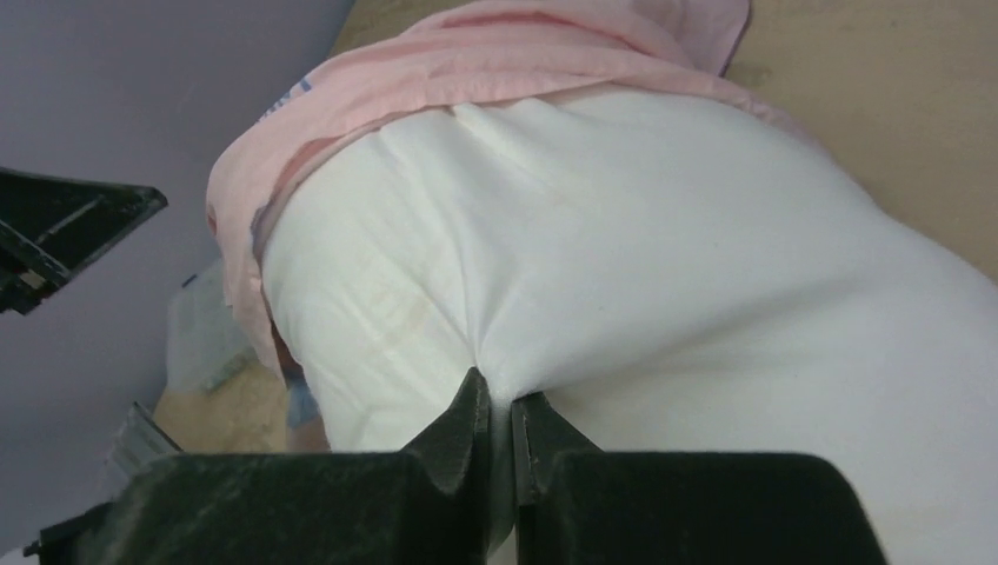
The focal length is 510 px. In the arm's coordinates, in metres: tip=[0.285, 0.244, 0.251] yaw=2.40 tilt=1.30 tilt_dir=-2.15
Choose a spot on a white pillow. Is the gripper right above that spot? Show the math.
White pillow: at (647, 236)
Going straight down, the gripper lands at: (678, 461)
Error right in the image: about 0.042 m, ignoring height (the point only appears left of the landing spot because of the viewpoint)
Error up in the image: about 0.046 m
Image right, in the arm's axes = (cos(yaw), sin(yaw)) = (cos(2.40), sin(2.40)) = (-0.737, 0.675)
Image up, in the arm's axes = (-sin(yaw), cos(yaw)) = (-0.675, -0.737)
Move = error right * image right + error up * image up = 0.042 * (-0.737, 0.675) + 0.046 * (-0.675, -0.737) = (-0.062, -0.006) m
Goal = tip + move = (0.285, 0.244) + (-0.062, -0.006) = (0.223, 0.238) m
Distance to move = sqrt((-0.062)^2 + (-0.006)^2) = 0.062 m
Lined up (within 0.02 m)? 0.062 >= 0.02, so no
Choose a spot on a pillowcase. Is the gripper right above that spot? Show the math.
Pillowcase: at (493, 59)
Going straight down, the gripper lands at: (678, 461)
Error right in the image: about -0.008 m
Error up in the image: about 0.140 m
Image right, in the arm's axes = (cos(yaw), sin(yaw)) = (cos(2.40), sin(2.40)) = (-0.737, 0.675)
Image up, in the arm's axes = (-sin(yaw), cos(yaw)) = (-0.675, -0.737)
Move = error right * image right + error up * image up = -0.008 * (-0.737, 0.675) + 0.140 * (-0.675, -0.737) = (-0.089, -0.109) m
Goal = tip + move = (0.285, 0.244) + (-0.089, -0.109) = (0.196, 0.135) m
Distance to move = sqrt((-0.089)^2 + (-0.109)^2) = 0.141 m
Lined up (within 0.02 m)? 0.141 >= 0.02, so no
